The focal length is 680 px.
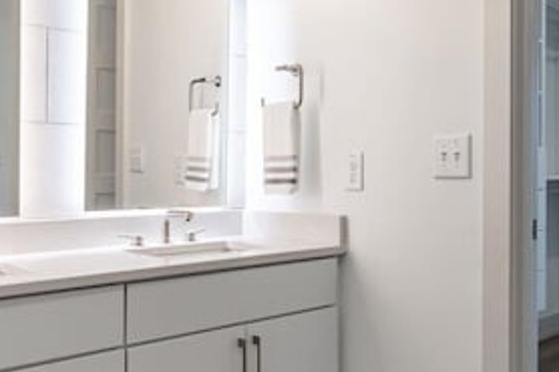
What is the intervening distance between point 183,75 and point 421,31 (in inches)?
39.3

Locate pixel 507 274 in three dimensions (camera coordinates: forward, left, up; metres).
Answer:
(1.80, -0.62, -0.24)

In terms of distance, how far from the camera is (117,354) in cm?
183

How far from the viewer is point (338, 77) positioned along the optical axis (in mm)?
2320

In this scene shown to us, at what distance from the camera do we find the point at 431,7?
2008 mm

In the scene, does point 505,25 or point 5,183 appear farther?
point 5,183

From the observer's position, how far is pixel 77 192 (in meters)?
2.35

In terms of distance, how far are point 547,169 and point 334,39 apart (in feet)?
8.33

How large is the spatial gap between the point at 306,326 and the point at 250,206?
651mm

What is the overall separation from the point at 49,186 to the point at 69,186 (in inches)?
2.5

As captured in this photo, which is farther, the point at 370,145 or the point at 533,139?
the point at 370,145

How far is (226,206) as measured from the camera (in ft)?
8.92

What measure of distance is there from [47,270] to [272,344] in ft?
2.28

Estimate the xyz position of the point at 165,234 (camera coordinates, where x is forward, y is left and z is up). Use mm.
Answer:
(2518, 395, -171)

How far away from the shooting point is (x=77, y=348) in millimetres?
1765

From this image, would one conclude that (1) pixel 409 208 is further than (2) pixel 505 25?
Yes

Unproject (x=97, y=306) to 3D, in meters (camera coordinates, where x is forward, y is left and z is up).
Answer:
(1.80, 0.45, -0.30)

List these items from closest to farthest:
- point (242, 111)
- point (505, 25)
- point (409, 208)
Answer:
point (505, 25) → point (409, 208) → point (242, 111)

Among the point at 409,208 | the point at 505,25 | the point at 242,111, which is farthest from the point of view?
the point at 242,111

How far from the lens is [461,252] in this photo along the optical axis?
1.95 meters

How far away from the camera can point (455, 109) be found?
6.39 feet

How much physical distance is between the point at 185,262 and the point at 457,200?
80 centimetres

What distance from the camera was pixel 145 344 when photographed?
1.88m
